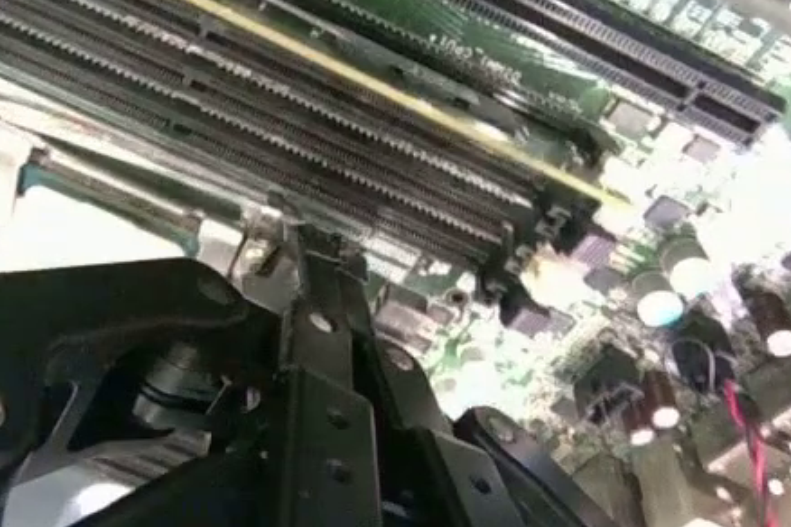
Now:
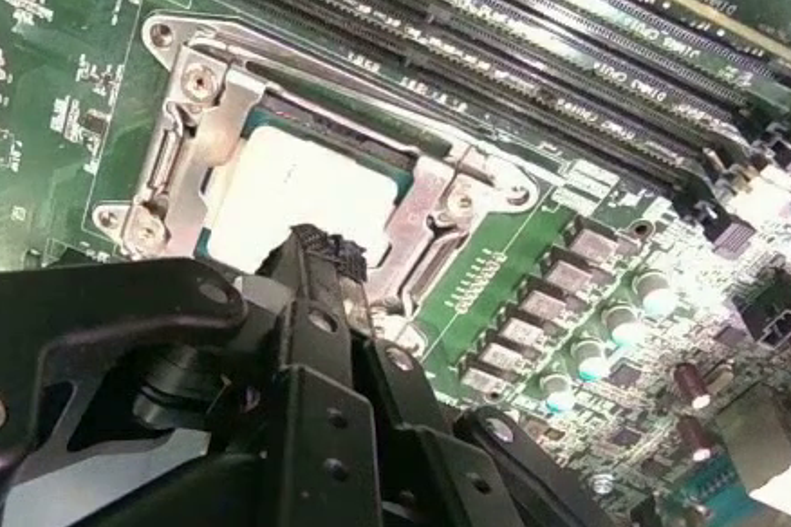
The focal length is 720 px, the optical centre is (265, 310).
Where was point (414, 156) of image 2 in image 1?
[198, 219]
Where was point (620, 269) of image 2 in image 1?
[441, 337]
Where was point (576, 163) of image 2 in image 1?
[376, 231]
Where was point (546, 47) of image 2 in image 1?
[320, 113]
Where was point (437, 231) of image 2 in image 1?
hidden
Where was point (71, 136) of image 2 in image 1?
out of view
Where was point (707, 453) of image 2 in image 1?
hidden
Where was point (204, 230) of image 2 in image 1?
hidden
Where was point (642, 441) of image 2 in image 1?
hidden
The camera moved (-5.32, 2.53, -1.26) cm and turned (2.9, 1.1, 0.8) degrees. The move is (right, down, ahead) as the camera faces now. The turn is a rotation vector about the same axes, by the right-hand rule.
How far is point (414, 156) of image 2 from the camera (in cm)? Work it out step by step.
In image 1: (198, 219)
Lens distortion: small
Without the rotation = (198, 219) rotated by (-2.9, -1.1, -0.8) degrees = (183, 257)
Shift in x = 183 - 414 = -231 px
Pixels from centre = 183 - 265 = -82 px
Depth = (focal length × move right - pixels from centre × move ahead) / shift = (720 × (-5.32) - (-82) × (-1.26)) / (-231) = (-3830.4 - 103.32) / (-231) = -3933.72 / (-231) = 17.0 cm
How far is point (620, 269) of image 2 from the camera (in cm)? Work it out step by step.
In image 1: (441, 337)
Lens distortion: small
Without the rotation = (441, 337) rotated by (-2.9, -1.1, -0.8) degrees = (428, 371)
Shift in x = 428 - 620 = -192 px
Pixels from centre = 428 - 265 = 163 px
Depth = (focal length × move right - pixels from centre × move ahead) / shift = (720 × (-5.32) - 163 × (-1.26)) / (-192) = (-3830.4 - (-205.38)) / (-192) = -3625.02 / (-192) = 18.9 cm
